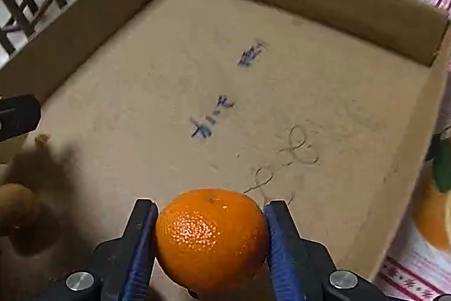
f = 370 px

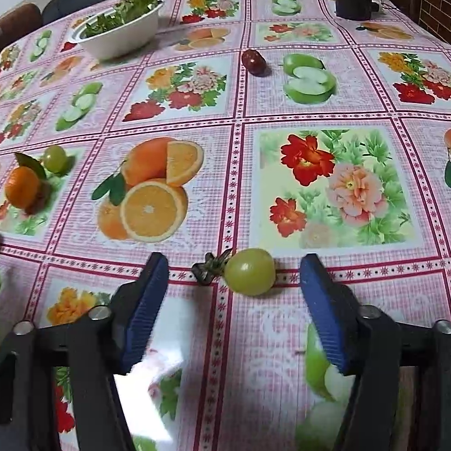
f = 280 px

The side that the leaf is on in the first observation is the right.
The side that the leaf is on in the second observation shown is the left.
